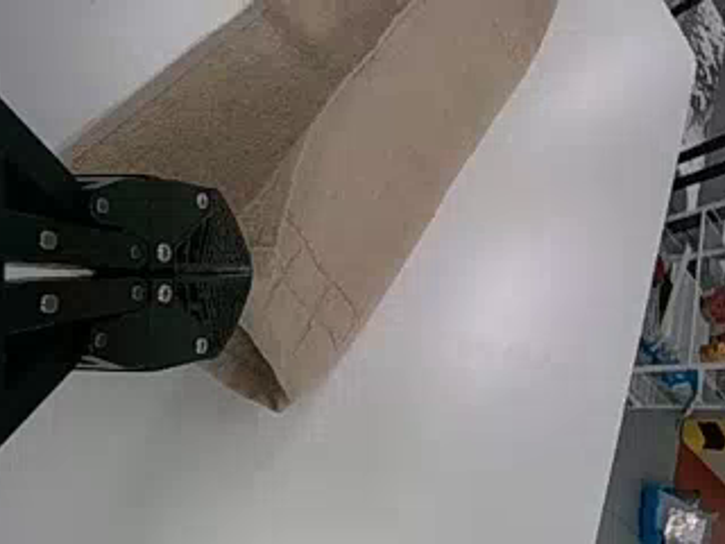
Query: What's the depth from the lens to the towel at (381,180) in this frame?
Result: about 36.5 cm
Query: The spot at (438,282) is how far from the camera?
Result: about 38.9 cm
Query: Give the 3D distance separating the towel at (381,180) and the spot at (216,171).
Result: about 11.9 cm
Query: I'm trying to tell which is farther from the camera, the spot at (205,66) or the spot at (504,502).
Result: the spot at (504,502)
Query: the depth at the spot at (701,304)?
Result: about 154.5 cm
